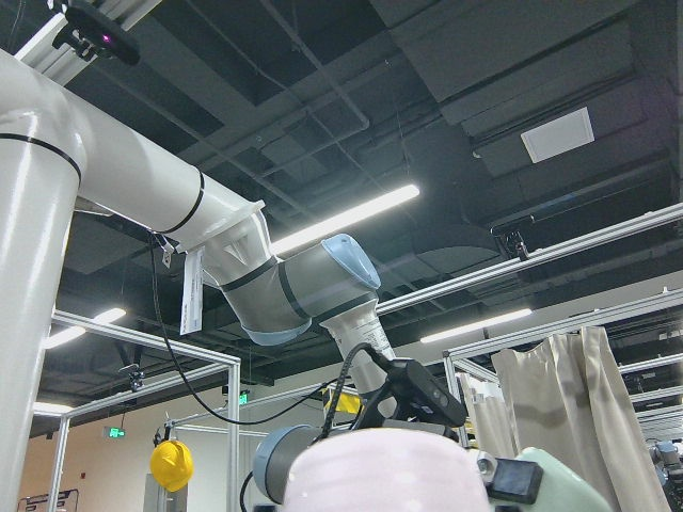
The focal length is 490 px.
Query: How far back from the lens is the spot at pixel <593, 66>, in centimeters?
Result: 361.5 cm
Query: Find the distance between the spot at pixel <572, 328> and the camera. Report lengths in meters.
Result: 1.855 m
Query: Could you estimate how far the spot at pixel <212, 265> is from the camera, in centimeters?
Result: 82.6 cm
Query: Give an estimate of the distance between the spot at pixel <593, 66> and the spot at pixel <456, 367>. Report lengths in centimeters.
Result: 271.6 cm
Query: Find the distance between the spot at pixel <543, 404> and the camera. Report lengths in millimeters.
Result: 1822 mm
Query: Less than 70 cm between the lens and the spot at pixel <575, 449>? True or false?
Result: False
